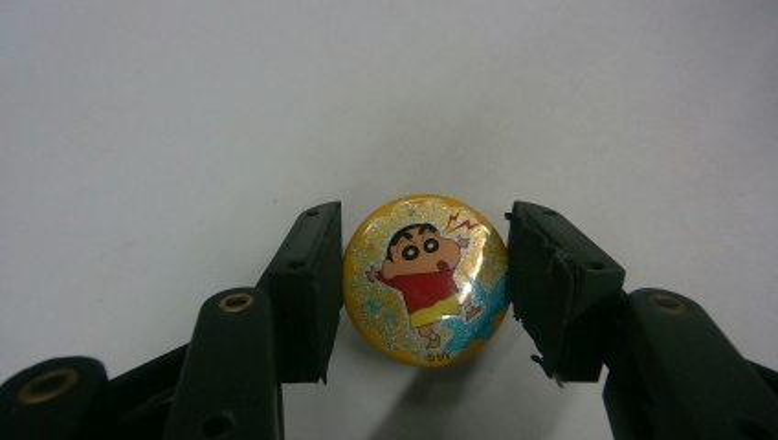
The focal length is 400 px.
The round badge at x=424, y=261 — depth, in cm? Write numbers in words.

nine centimetres

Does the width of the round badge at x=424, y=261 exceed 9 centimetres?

no

